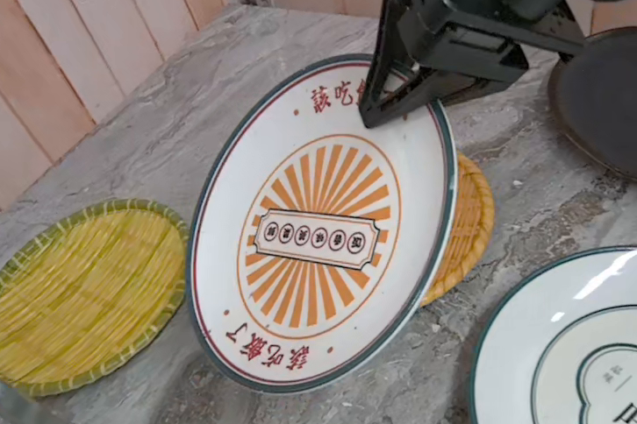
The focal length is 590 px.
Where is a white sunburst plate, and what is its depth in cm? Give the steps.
Position in the image: (318, 225)
Edge pixels: (241, 381), (370, 129)
Apparent size = sqrt((370 - 241)^2 + (381 - 129)^2) = 283 px
Actual size ≈ 14.4 cm
Distance = focal length * actual size / apparent size = 590 * 14.4 / 283 = 30.0 cm
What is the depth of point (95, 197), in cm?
55.6
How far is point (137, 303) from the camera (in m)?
0.448
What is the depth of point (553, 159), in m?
0.473
